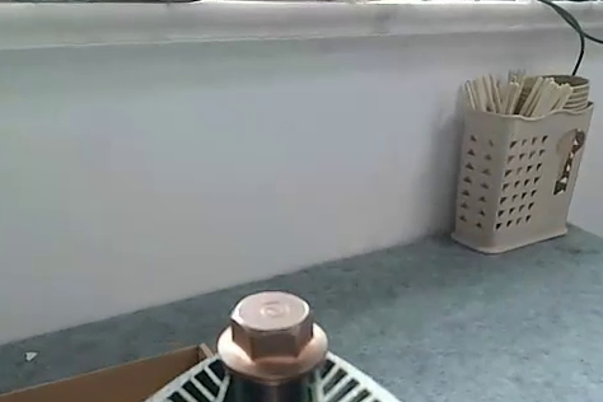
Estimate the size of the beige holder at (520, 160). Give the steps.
Physical size ≈ 15.3 cm
Edge pixels: (514, 248), (528, 119)
Size in pixels = √((528 - 514)² + (248 - 119)²) = 130 px
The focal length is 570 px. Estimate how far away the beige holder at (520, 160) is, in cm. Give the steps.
Distance from the camera = focal length × physical size / size in pixels = 570 × 15.3 / 130 = 67.1 cm
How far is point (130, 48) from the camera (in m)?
0.45
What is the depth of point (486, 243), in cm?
67.4
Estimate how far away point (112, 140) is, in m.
0.47
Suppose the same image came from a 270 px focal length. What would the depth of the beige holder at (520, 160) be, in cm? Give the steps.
Distance from the camera = focal length × physical size / size in pixels = 270 × 15.3 / 130 = 31.8 cm
